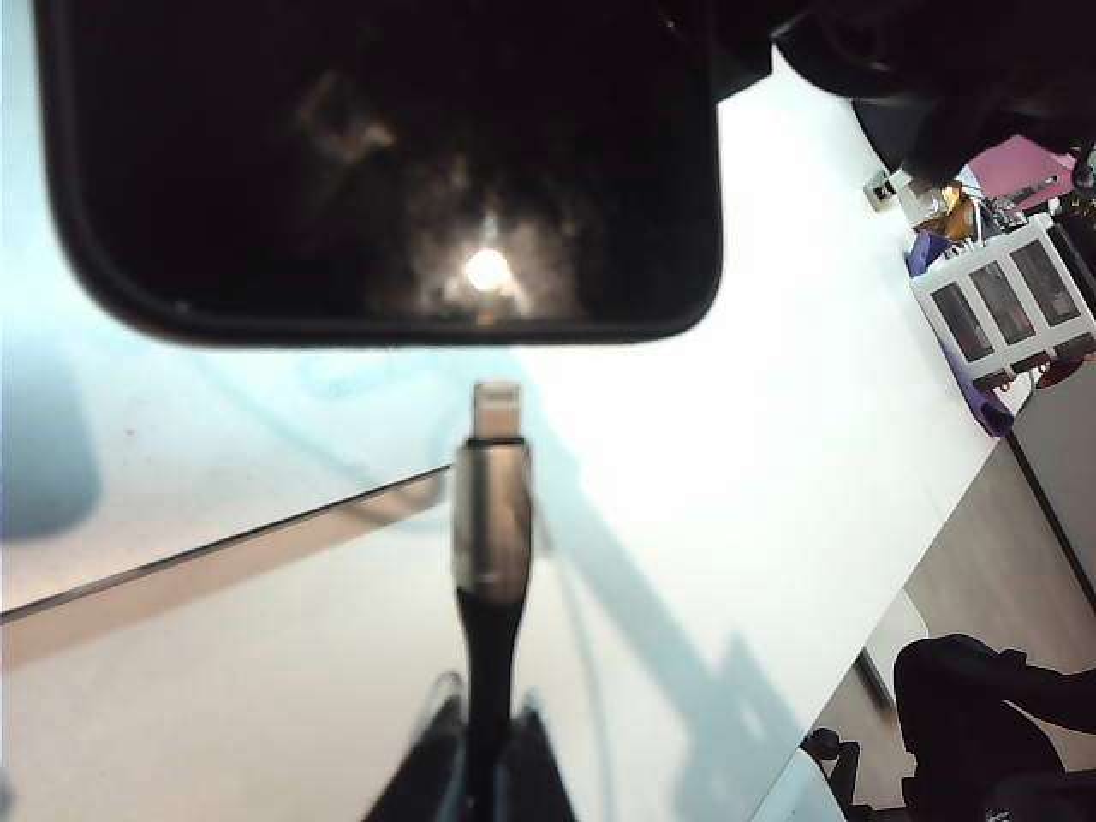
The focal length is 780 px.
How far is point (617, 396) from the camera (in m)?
0.41
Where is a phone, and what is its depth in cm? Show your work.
Position in the image: (379, 154)
Opposite edges: (47, 172), (718, 172)
Size in pixels = 718 - 47 = 671 px
True size: about 8.0 cm
Depth = focal length * true size / size in pixels = 780 * 8.0 / 671 = 9.3 cm
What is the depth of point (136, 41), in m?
0.07
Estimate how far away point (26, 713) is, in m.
0.18
